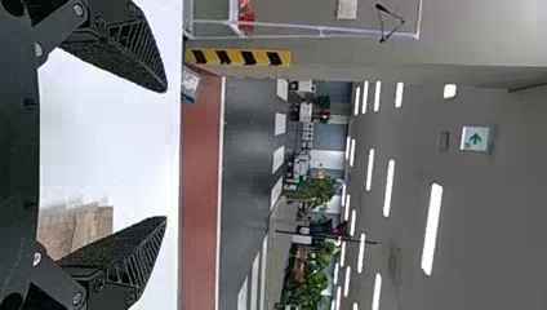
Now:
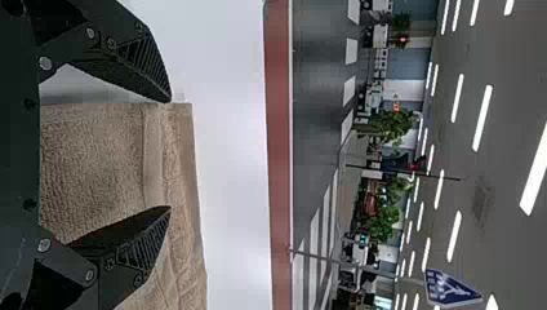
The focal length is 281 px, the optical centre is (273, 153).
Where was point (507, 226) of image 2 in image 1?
[416, 287]
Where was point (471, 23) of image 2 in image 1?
[375, 110]
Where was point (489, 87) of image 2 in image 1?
[392, 161]
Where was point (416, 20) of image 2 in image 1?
[334, 101]
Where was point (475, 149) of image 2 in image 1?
[386, 214]
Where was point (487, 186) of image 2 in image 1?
[397, 249]
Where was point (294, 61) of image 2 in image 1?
[225, 132]
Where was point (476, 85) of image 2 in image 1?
[383, 159]
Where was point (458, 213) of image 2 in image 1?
[378, 276]
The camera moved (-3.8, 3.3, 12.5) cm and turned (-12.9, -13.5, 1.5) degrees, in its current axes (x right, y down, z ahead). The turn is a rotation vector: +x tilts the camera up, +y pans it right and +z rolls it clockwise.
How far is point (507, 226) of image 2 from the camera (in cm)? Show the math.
Match in image 1: (416, 287)
Lens distortion: small
Corrected for the turn = (416, 287) rotated by (12.9, 13.5, -1.5) degrees = (499, 226)
Disparity in x = 499 - 507 = -8 px, too small to triangulate
Depth ≈ 382.2 cm
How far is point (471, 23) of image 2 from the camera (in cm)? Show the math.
Match in image 1: (375, 110)
Lens distortion: small
Corrected for the turn = (375, 110) rotated by (12.9, 13.5, -1.5) degrees = (467, 27)
Disparity in x = 467 - 471 = -4 px, too small to triangulate
Depth ≈ 688.1 cm
